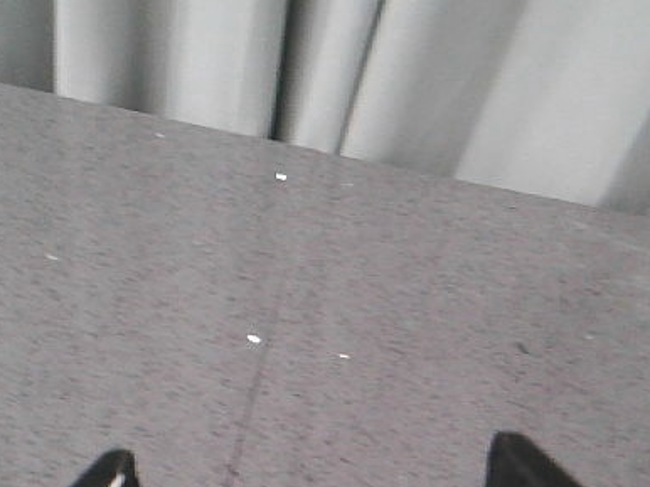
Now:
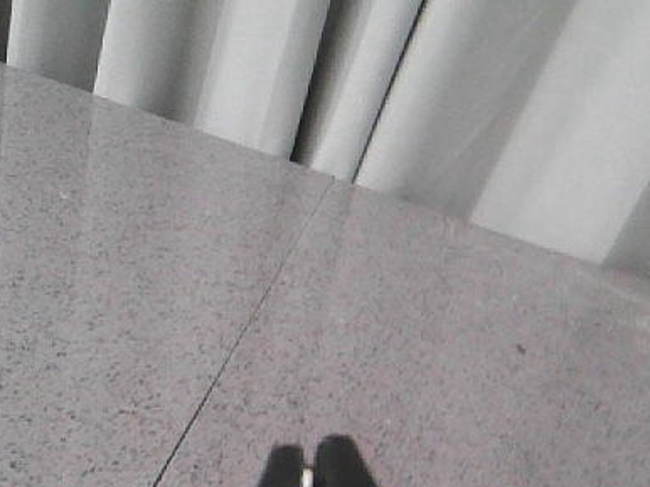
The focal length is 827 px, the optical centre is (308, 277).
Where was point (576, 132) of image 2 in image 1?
[564, 77]
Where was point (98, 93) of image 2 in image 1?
[61, 93]
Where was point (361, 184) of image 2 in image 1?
[348, 155]
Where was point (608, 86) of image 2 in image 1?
[594, 30]
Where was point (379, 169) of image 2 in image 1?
[365, 133]
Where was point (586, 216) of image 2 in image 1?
[579, 160]
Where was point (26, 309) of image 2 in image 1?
[40, 423]
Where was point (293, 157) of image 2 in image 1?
[275, 131]
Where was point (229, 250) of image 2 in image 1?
[225, 287]
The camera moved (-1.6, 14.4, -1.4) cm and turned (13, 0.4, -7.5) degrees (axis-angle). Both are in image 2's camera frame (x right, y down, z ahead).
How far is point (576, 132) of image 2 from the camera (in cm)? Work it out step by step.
Same point in image 1: (564, 77)
Lens distortion: small
With the camera's turn undone = (564, 77) rotated by (-13, -0.4, 7.5) degrees = (563, 302)
Shift in y = 302 - 132 = 170 px
Pixels from centre = 302 - 277 = 25 px
Depth = (focal length * move down - pixels from centre * move ahead) / shift = (827 * 14.4 - 25 * (-1.4)) / 170 = (11908.8 - (-35)) / 170 = 11943.8 / 170 = 70.3 cm
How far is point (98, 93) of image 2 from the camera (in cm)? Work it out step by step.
Same point in image 1: (61, 93)
Lens distortion: small
With the camera's turn undone = (61, 93) rotated by (-13, -0.4, 7.5) degrees = (75, 253)
Shift in y = 253 - 93 = 160 px
Pixels from centre = 253 - 277 = -24 px
Depth = (focal length * move down - pixels from centre * move ahead) / shift = (827 * 14.4 - (-24) * (-1.4)) / 160 = (11908.8 - 33.6) / 160 = 11875.2 / 160 = 74.2 cm
